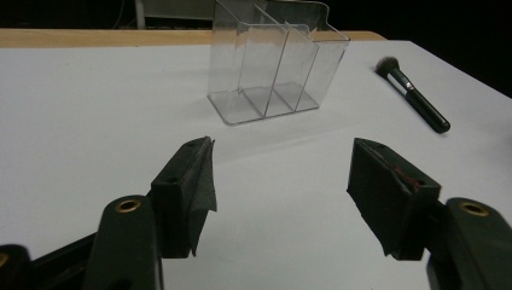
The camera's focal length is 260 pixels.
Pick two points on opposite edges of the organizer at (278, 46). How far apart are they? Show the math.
Physical size: about 13.1 cm
Edges: (210, 60), (337, 65)
Size in the image = sqrt((337 - 210)^2 + (65 - 60)^2) = 127 px
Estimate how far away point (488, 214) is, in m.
0.061
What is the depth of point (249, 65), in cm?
22.2
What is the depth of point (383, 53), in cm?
51.0
